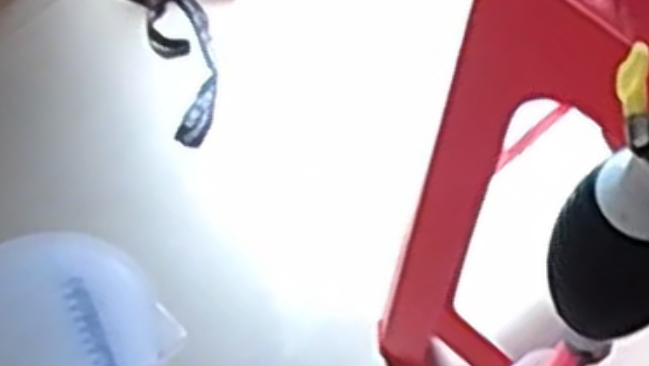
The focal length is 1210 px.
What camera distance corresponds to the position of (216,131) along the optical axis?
1.181m

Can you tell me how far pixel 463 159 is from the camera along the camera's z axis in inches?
29.33

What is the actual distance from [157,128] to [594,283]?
0.734 meters

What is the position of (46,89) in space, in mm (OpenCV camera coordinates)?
(-270, -90, 1218)

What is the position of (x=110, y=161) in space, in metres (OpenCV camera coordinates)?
(-0.201, -0.020, 1.169)

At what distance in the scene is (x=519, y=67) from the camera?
2.135ft

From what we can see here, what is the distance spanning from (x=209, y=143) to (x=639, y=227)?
30.50 inches

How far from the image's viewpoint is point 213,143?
1178 millimetres

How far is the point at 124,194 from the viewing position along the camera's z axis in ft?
3.821

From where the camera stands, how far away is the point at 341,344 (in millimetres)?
1166

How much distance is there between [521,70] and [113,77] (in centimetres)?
64.0

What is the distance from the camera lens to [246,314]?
1.170m

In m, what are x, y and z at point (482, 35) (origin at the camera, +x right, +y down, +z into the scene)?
(0.087, -0.081, 0.666)

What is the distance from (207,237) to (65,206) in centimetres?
13.4

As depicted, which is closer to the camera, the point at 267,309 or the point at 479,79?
the point at 479,79

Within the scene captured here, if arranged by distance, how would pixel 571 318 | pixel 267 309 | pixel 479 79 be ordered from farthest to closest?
pixel 267 309
pixel 479 79
pixel 571 318

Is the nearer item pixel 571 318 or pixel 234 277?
pixel 571 318

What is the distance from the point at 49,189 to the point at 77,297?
28.3 cm

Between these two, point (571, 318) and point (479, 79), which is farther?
point (479, 79)

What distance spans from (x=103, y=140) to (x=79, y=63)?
0.318 ft

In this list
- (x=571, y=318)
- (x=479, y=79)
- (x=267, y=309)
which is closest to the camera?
(x=571, y=318)

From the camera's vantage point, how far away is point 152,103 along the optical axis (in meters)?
1.184

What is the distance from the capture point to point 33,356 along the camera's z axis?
35.88 inches
